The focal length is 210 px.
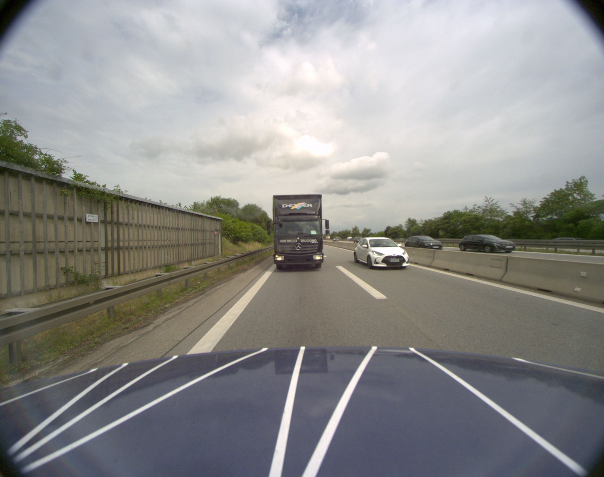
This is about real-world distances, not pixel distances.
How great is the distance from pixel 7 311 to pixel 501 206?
3085 inches

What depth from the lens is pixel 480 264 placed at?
7.45m

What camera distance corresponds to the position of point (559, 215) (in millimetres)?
38294

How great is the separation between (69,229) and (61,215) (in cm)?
38

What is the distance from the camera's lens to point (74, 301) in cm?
510

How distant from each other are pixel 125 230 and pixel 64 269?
6.60 feet

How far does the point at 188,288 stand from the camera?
724 cm

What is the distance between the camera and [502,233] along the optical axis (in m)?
46.9

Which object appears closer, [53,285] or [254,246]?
[53,285]

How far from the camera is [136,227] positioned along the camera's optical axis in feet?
23.4

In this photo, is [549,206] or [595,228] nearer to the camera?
[595,228]

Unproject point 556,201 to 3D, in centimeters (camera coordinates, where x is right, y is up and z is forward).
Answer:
(4656, 727, 3900)

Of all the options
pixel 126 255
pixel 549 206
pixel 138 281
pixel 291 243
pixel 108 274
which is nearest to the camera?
pixel 108 274

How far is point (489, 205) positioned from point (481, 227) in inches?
245

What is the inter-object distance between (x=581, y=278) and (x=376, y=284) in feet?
14.9

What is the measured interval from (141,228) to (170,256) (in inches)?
78.4

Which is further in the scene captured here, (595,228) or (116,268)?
(595,228)

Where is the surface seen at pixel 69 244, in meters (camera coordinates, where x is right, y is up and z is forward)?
(-5.58, -0.08, 5.07)

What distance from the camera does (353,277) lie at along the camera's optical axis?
862cm

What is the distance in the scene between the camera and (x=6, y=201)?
158 inches

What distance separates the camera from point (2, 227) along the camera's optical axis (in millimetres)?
3934

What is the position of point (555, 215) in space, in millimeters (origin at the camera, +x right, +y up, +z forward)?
(47993, 4813, 40285)

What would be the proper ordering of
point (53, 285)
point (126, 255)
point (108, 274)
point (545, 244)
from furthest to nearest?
point (545, 244)
point (126, 255)
point (108, 274)
point (53, 285)
